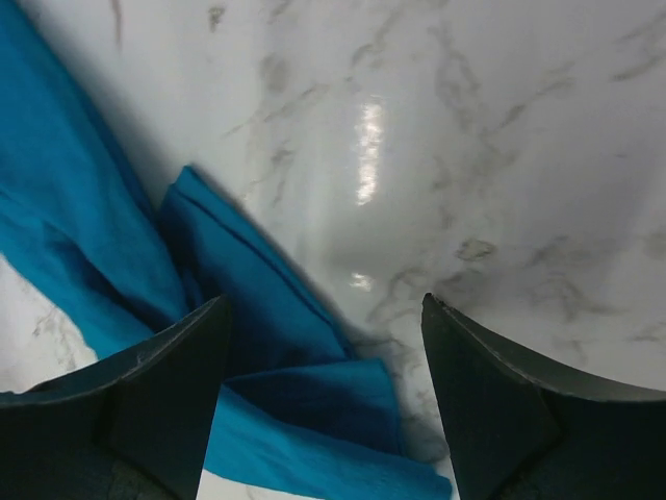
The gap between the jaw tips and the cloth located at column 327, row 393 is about 4.6 cm.
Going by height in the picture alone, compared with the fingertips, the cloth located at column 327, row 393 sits lower.
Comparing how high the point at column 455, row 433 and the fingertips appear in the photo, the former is lower.
